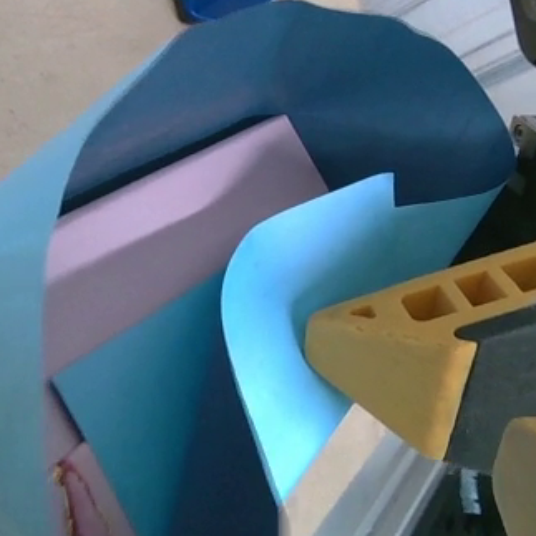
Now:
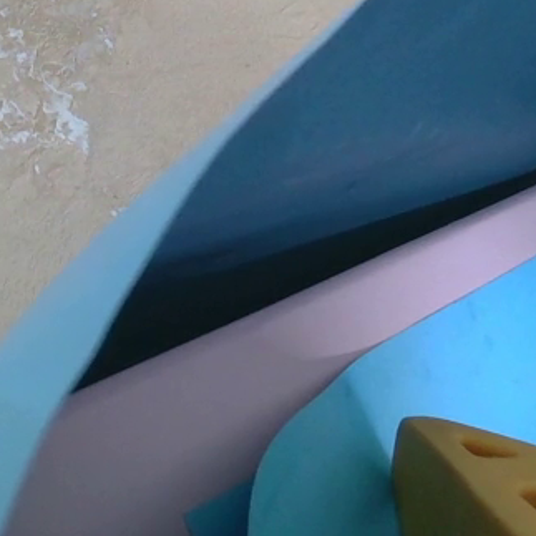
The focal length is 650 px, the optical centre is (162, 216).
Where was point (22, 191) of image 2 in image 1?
out of view
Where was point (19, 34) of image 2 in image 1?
out of view
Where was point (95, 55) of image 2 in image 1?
out of view
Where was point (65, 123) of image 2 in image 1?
out of view
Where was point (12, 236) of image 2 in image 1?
out of view
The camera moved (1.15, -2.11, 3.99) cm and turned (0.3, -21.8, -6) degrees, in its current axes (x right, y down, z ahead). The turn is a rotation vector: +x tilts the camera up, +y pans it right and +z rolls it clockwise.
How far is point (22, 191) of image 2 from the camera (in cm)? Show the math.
Match in image 1: out of view, so can't triangulate
Depth ~ 23.7 cm
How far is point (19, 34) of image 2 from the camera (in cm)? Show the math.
Match in image 1: out of view, so can't triangulate
Depth ~ 25.4 cm
